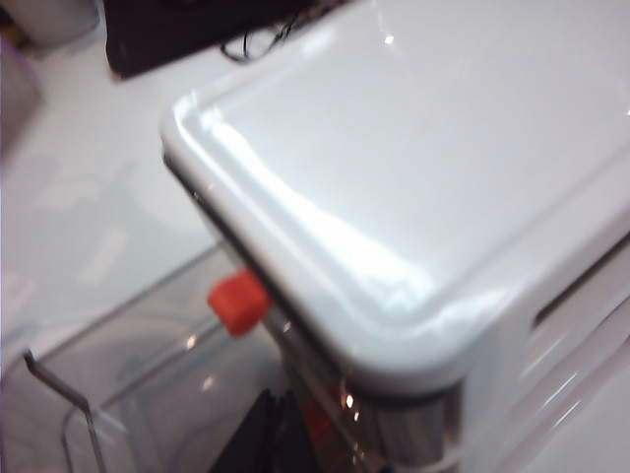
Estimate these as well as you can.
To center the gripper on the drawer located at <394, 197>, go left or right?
right

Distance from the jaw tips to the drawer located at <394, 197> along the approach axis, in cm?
3.5 centimetres

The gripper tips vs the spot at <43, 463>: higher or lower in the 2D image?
higher

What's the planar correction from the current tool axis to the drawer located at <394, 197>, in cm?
right 2.6 centimetres, up 3.3 centimetres

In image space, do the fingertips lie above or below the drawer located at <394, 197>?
below

